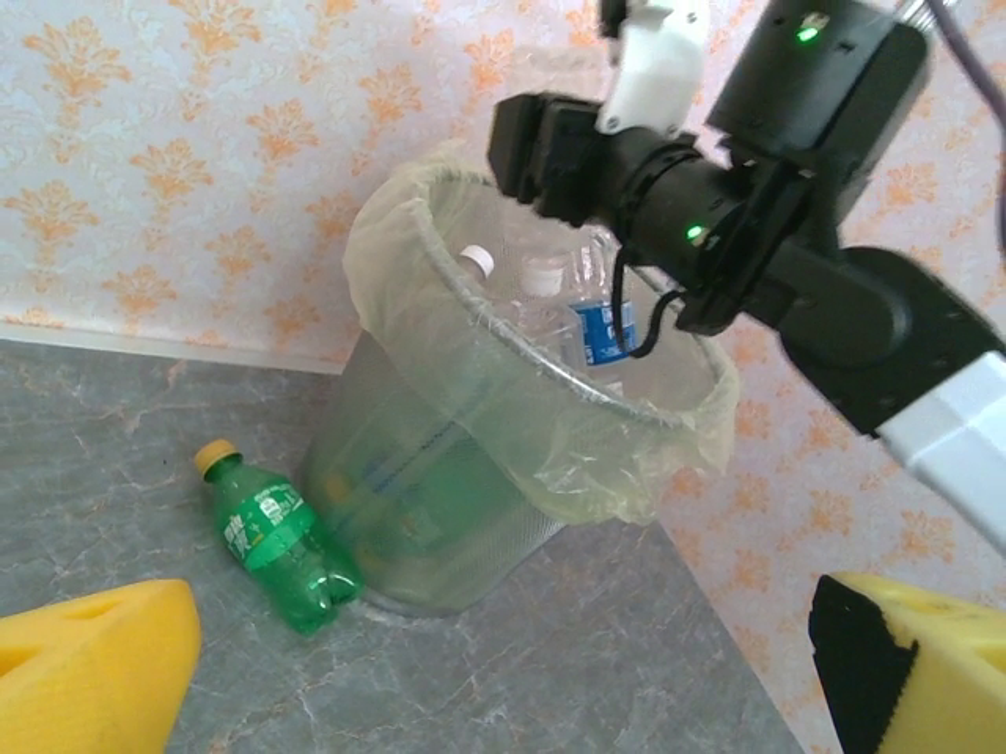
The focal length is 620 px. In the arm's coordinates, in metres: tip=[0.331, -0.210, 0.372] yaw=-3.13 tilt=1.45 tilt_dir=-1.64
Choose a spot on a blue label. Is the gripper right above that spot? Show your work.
Blue label: at (604, 330)
Going straight down, the gripper lands: below the image
Error right in the image: about 0.156 m
Error up in the image: about 0.376 m
Image right, in the arm's axes = (cos(yaw), sin(yaw)) = (cos(-3.13), sin(-3.13)) = (-1.000, -0.012)
Image up, in the arm's axes = (-sin(yaw), cos(yaw)) = (0.012, -1.000)
Move = error right * image right + error up * image up = 0.156 * (-1.000, -0.012) + 0.376 * (0.012, -1.000) = (-0.151, -0.378) m
New position = tip + move = (0.331, -0.210) + (-0.151, -0.378) = (0.180, -0.588) m
Length of the move = sqrt((-0.151)^2 + (-0.378)^2) = 0.407 m
Lined up (within 0.02 m)? 0.407 >= 0.02, so no
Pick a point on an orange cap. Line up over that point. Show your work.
Orange cap: at (214, 454)
Going straight down, the gripper lands: below the image
Error right in the image: about -0.066 m
Error up in the image: about 0.293 m
Image right, in the arm's axes = (cos(yaw), sin(yaw)) = (cos(-3.13), sin(-3.13)) = (-1.000, -0.012)
Image up, in the arm's axes = (-sin(yaw), cos(yaw)) = (0.012, -1.000)
Move = error right * image right + error up * image up = -0.066 * (-1.000, -0.012) + 0.293 * (0.012, -1.000) = (0.070, -0.292) m
New position = tip + move = (0.331, -0.210) + (0.070, -0.292) = (0.401, -0.502) m
Length of the move = sqrt(0.070^2 + (-0.292)^2) = 0.300 m
Lined up before the move (within 0.02 m)? 0.300 >= 0.02, so no
